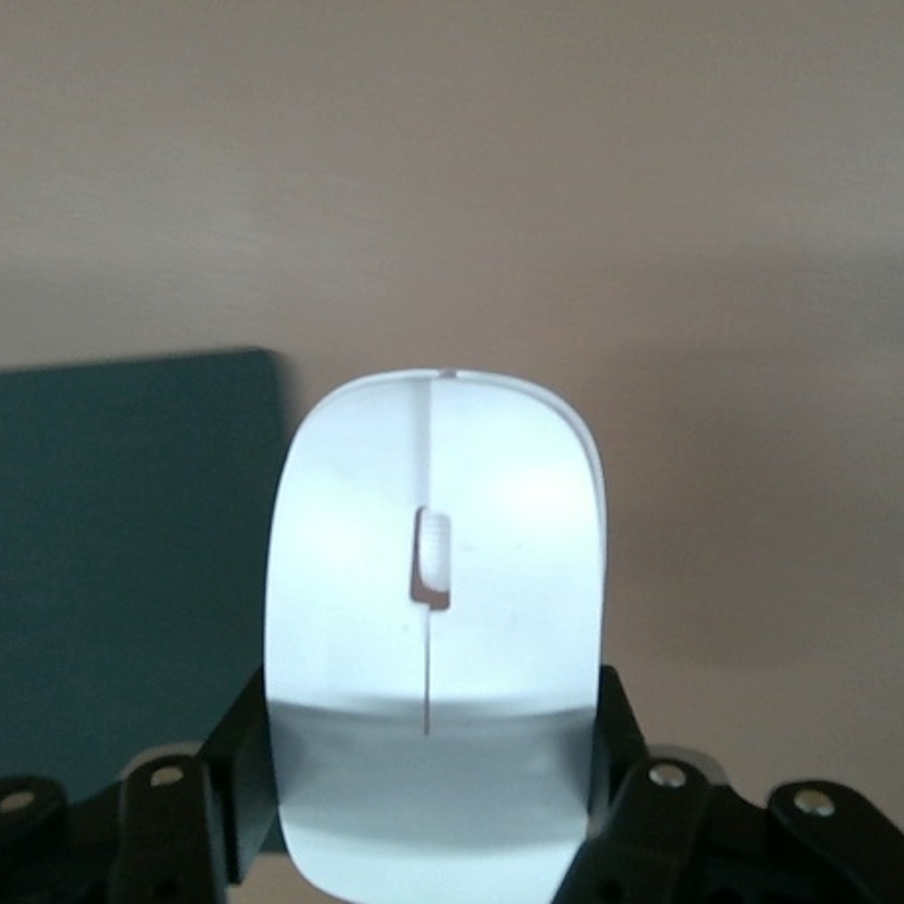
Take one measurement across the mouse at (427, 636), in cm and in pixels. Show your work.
True size ≈ 5.4 cm
Opposite edges: (264, 631), (599, 643)
Size in the image = √((599 − 264)² + (643 − 631)²) = 335 px
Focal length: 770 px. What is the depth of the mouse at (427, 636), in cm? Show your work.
Distance from the camera = focal length × true size ÷ size in the image = 770 × 5.4 ÷ 335 = 12.4 cm
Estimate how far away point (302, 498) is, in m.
0.122
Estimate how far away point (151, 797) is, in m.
0.108
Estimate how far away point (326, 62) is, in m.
0.251
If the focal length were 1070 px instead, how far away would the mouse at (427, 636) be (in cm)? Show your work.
Distance from the camera = focal length × true size ÷ size in the image = 1070 × 5.4 ÷ 335 = 17.2 cm
